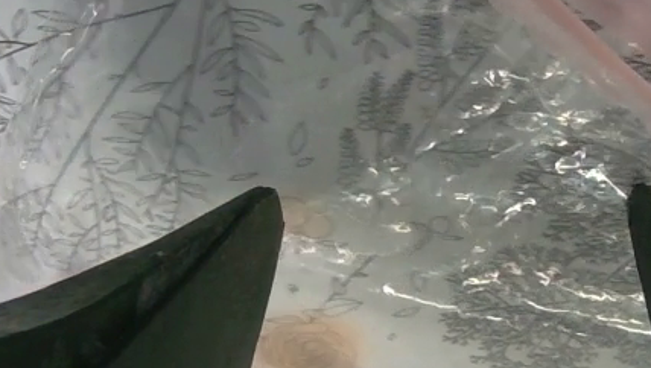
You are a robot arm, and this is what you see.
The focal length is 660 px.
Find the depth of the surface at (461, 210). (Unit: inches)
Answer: 6.1 inches
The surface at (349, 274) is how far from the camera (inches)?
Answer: 6.9 inches
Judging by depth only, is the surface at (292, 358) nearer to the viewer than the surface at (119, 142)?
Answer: No
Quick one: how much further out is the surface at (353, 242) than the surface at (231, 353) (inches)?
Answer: 1.5 inches
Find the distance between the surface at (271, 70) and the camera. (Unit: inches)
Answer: 5.6 inches
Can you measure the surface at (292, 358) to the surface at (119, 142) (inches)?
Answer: 3.1 inches
